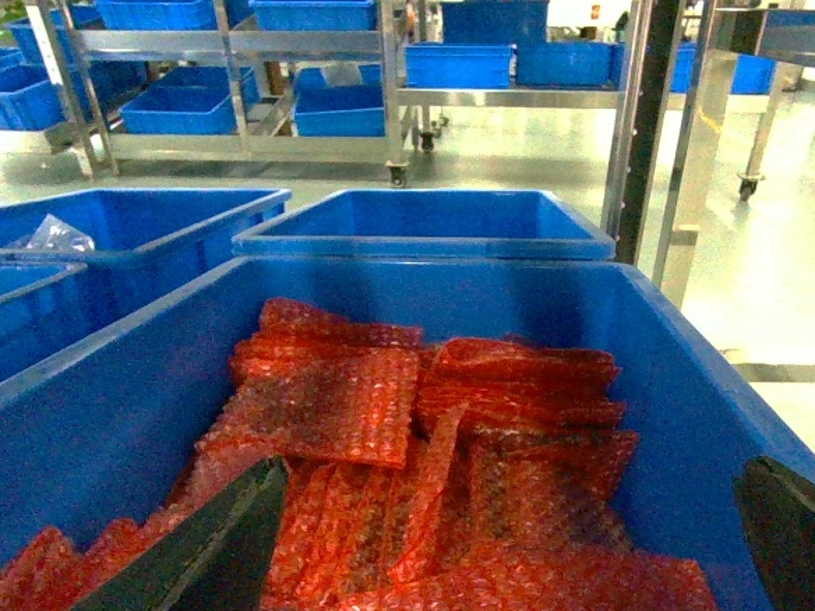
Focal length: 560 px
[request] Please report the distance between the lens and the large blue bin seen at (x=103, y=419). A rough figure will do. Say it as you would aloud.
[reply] Thirty-one centimetres.
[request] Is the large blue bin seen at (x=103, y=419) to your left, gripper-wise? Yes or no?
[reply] Yes.
